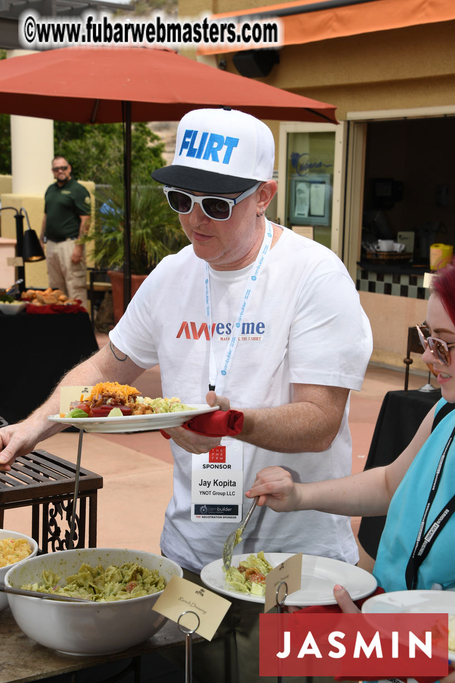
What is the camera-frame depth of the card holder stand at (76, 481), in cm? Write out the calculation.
Edges: (82, 429), (70, 549)
Actual size parallel to the image plane ≈ 21.4 cm
Size in the image = √((82 − 70)² + (549 − 429)²) = 121 px
Focal length ≈ 1740 px
Distance = focal length × actual size ÷ size in the image = 1740 × 21.4 ÷ 121 = 307.7 cm
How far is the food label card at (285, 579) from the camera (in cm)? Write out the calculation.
Edges: (301, 553), (264, 612)
Actual size parallel to the image plane ≈ 10.6 cm
Size in the image = √((301 − 264)² + (612 − 553)²) = 70 px
Distance = focal length × actual size ÷ size in the image = 1740 × 10.6 ÷ 70 = 263.5 cm
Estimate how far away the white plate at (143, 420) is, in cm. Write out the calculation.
Edges: (48, 420), (218, 408)
Actual size parallel to the image plane ≈ 27.6 cm
Size in the image = √((218 − 48)² + (420 − 408)²) = 170 px
Distance = focal length × actual size ÷ size in the image = 1740 × 27.6 ÷ 170 = 282.5 cm
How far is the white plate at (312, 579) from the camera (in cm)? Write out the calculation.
Edges: (200, 573), (377, 585)
Actual size parallel to the image plane ≈ 29.3 cm
Size in the image = √((377 − 200)² + (585 − 573)²) = 177 px
Distance = focal length × actual size ÷ size in the image = 1740 × 29.3 ÷ 177 = 288.0 cm
